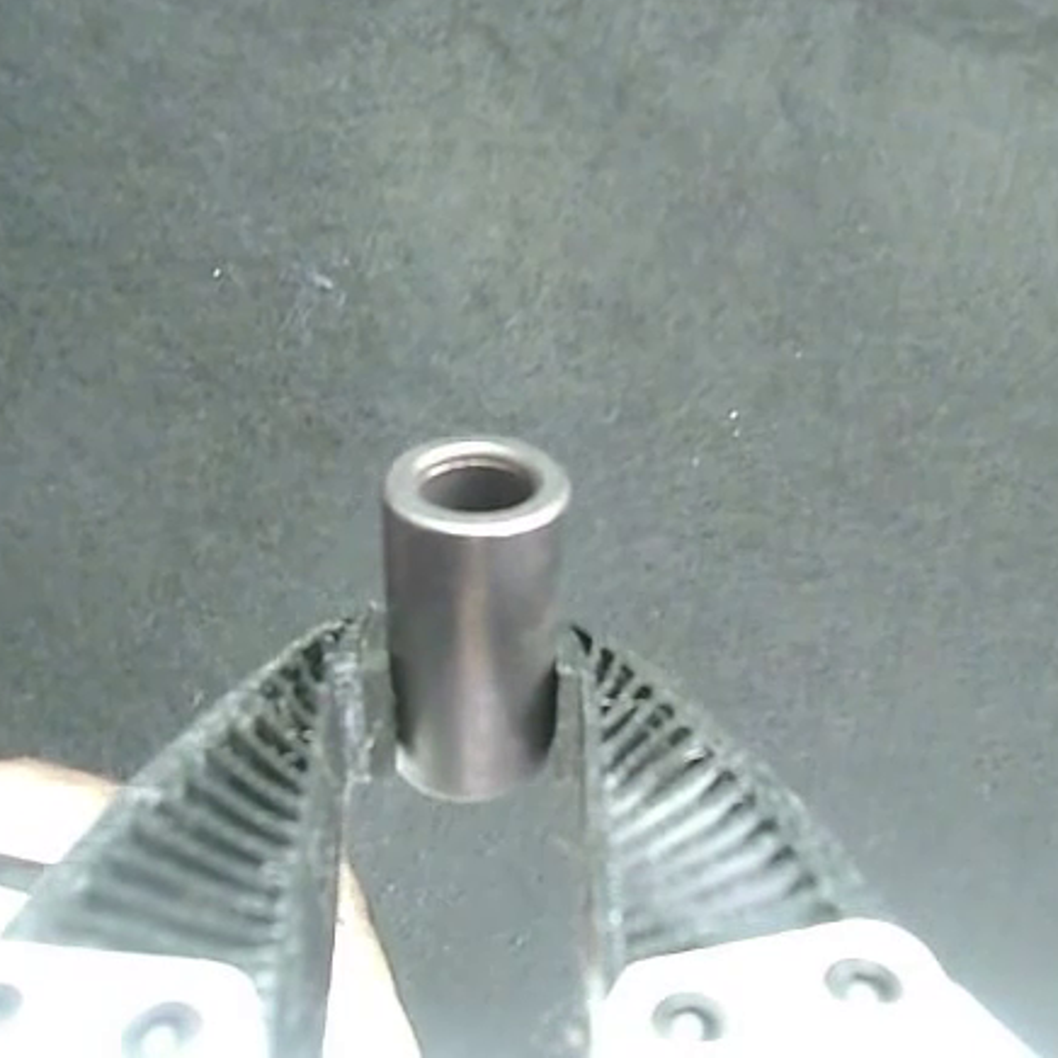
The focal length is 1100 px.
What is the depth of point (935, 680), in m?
0.255
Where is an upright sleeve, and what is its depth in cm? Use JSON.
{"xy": [474, 607], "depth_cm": 11.4}
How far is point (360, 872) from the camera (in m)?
0.222
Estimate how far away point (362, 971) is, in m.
0.220
